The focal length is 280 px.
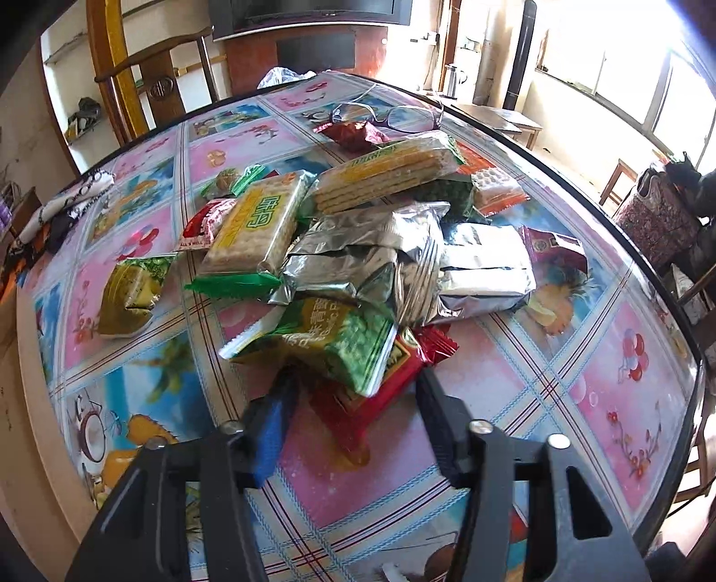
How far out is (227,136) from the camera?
28.7cm

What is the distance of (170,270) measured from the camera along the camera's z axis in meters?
0.161

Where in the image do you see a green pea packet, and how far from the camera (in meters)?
(334,343), 0.103 meters

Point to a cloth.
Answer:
(67, 208)

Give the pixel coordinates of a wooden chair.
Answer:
[157, 85]

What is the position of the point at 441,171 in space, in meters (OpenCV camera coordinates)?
(0.048, -0.073, 0.138)

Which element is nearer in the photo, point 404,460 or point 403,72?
point 404,460

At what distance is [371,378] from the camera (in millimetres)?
103

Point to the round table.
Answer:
[627,381]

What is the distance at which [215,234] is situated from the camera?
6.16 inches

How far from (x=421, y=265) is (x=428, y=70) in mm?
2421

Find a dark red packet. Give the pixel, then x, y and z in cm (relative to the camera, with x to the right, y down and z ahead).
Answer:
(354, 134), at (-0.2, -15.6, 22.4)

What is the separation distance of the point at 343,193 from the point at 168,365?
14.4 cm

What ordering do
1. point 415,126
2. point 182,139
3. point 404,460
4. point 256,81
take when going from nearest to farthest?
point 404,460 < point 415,126 < point 182,139 < point 256,81

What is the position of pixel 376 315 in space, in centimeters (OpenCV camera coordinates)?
(0.8, 0.6, 11.5)

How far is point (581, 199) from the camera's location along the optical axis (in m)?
0.221

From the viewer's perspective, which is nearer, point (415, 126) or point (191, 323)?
point (191, 323)

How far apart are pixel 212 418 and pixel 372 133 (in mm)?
258

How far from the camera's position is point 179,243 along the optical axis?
154 millimetres

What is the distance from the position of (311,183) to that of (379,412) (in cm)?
15.1

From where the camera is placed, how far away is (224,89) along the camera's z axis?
1.006m

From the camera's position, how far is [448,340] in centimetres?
13.2

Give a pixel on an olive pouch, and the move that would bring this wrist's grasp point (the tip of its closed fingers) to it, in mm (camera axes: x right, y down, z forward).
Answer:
(128, 298), offset (-130, -37, -13)
